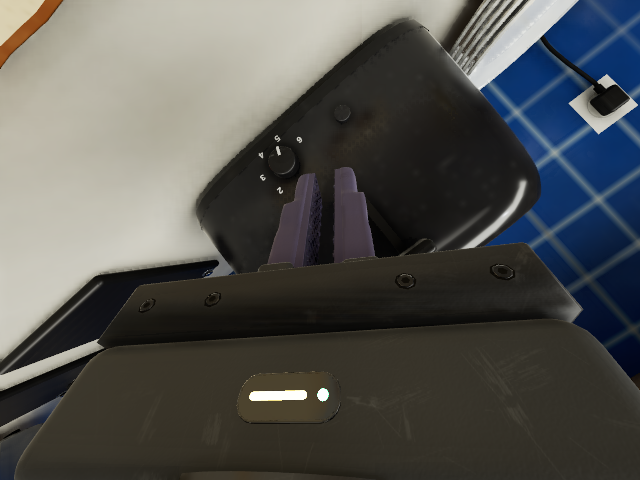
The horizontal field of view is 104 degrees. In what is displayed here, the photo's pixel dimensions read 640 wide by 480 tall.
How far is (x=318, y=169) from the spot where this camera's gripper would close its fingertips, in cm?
6.1

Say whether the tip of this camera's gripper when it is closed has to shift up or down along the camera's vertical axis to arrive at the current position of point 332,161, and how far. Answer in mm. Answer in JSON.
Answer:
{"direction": "up", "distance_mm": 31}

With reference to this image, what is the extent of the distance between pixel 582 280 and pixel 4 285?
768 mm

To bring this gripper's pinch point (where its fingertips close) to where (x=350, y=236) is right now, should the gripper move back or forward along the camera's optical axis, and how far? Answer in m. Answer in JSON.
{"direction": "back", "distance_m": 0.055}

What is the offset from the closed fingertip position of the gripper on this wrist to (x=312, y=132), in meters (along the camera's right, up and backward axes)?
(-0.011, 0.055, -0.055)

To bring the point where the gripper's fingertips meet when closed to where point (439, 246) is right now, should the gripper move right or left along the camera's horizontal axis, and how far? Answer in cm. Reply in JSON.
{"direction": "right", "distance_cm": 8.8}

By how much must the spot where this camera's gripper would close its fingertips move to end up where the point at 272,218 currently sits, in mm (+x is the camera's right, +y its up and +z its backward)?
(-45, -14, -62)

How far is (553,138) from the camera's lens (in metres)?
0.47

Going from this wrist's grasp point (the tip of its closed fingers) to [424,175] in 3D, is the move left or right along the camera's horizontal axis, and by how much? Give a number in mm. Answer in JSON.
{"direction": "right", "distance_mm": 75}

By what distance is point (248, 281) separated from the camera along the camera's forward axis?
0.07 m

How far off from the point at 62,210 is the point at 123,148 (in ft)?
0.19

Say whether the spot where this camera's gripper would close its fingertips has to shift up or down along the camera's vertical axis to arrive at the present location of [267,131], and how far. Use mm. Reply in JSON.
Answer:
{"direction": "up", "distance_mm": 64}

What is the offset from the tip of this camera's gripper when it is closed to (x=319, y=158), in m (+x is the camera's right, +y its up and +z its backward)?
(-0.005, 0.034, -0.055)

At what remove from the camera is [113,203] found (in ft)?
0.58

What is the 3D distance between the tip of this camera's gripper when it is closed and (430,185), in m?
0.09

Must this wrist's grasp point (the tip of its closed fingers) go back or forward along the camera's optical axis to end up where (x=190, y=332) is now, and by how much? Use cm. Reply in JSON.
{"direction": "back", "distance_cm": 8.8}

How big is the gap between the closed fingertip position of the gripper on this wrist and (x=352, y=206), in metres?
0.04

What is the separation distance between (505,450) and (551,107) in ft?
2.19

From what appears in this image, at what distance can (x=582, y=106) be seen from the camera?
1.533ft

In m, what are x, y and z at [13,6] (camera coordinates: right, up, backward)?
(-0.088, 0.067, -0.072)
